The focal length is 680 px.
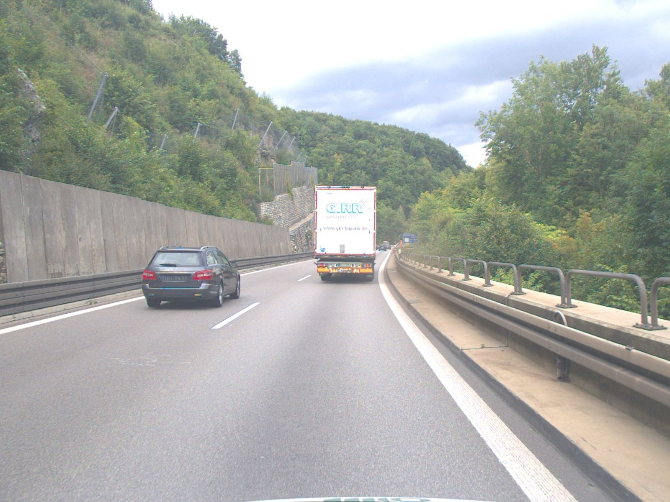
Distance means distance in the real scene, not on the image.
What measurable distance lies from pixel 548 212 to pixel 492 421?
182 ft

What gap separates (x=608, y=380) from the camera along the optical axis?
6063mm

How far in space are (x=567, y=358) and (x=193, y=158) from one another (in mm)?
46680

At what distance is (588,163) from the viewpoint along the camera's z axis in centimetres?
5183

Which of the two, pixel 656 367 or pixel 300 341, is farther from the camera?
pixel 300 341

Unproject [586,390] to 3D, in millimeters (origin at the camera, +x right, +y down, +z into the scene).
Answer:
(2418, 1276, 6481)

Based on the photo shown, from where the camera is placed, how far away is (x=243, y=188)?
61.7m

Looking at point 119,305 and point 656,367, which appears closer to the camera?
point 656,367

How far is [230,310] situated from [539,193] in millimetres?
48305

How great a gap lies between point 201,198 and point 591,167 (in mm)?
28810

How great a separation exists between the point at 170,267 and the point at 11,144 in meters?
6.16

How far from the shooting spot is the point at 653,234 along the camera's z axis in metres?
18.6

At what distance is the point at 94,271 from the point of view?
20.1 m

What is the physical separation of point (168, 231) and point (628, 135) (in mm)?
35245

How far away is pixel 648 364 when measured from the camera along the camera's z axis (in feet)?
16.1

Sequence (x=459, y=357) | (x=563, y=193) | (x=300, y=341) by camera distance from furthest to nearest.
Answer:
(x=563, y=193), (x=300, y=341), (x=459, y=357)

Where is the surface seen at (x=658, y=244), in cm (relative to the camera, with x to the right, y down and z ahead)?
(897, -18, 1866)

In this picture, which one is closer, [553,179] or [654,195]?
[654,195]

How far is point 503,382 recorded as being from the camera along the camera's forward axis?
729cm

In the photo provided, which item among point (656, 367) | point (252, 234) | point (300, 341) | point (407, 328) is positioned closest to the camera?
point (656, 367)

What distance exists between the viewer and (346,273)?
2761cm

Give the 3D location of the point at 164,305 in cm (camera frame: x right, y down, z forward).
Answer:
(-380, 115, 1509)

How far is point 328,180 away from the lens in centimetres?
2729
